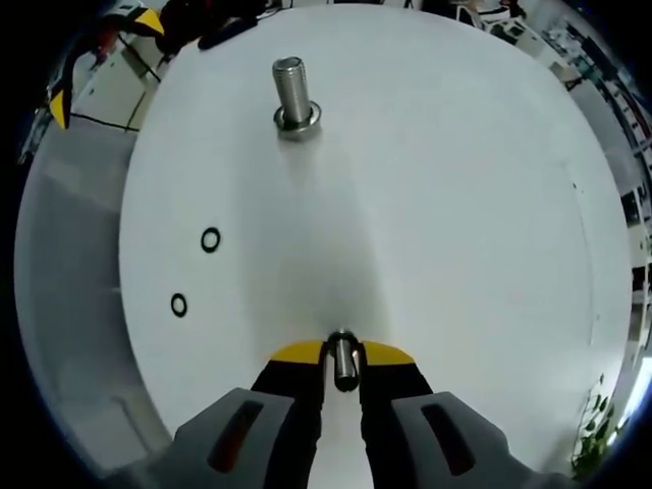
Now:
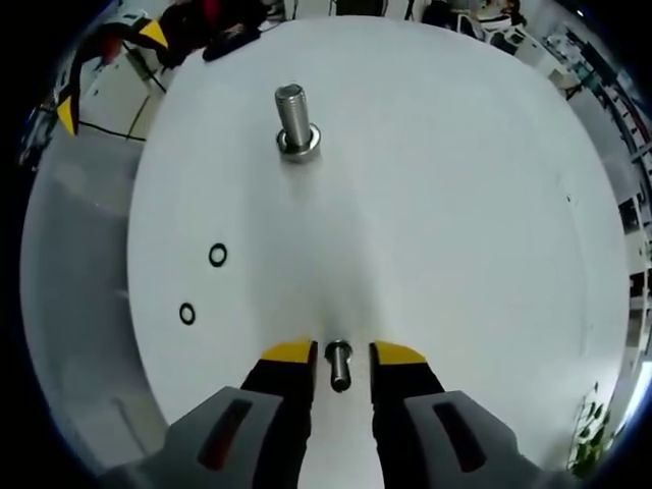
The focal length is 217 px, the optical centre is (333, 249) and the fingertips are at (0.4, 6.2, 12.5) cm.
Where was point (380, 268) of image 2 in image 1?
[382, 255]
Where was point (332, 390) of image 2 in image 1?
[336, 389]
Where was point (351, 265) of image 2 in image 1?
[352, 251]
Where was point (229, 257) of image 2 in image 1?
[222, 242]
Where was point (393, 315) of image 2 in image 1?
[395, 308]
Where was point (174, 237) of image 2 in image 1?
[167, 224]
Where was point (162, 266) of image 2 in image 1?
[154, 254]
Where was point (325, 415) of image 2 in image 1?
[329, 415]
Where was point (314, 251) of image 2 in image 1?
[312, 235]
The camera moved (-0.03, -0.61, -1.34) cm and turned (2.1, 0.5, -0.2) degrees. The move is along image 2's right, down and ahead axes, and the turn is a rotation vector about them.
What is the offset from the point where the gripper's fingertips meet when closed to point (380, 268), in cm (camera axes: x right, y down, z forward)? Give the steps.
Match in image 1: (382, 255)
Lens distortion: small
With the camera's turn undone = (382, 255) rotated by (-2.1, -0.5, 0.2) degrees = (380, 263)
Shift in y = 263 - 268 = -5 px, too small to triangulate
Depth ~ 15.4 cm
Right of the camera = (x - centre x) * depth / focal length = (380 - 333) * 15.4 / 217 = 3.3 cm
Down from the camera = (y - centre y) * depth / focal length = (268 - 249) * 15.4 / 217 = 1.3 cm
From the fingertips = (right, down, depth) - fingertips = (3.3, 1.3, 15.4) - (0.4, 6.2, 12.5) = (2.9, -4.9, 2.9) cm
If I closed now, would that point be between the fingertips? no
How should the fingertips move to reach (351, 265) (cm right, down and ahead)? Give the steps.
Match in image 1: (352, 251)
Lens distortion: small
With the camera's turn undone = (352, 251) rotated by (-2.1, -0.5, 0.2) degrees = (350, 259)
Shift in y = 259 - 265 = -6 px, too small to triangulate
Depth ~ 15.4 cm
Right of the camera = (x - centre x) * depth / focal length = (351 - 333) * 15.4 / 217 = 1.3 cm
Down from the camera = (y - centre y) * depth / focal length = (265 - 249) * 15.4 / 217 = 1.1 cm
From the fingertips = (right, down, depth) - fingertips = (1.3, 1.1, 15.4) - (0.4, 6.2, 12.5) = (0.9, -5.1, 2.9) cm
If I closed now, would that point be between the fingertips? no
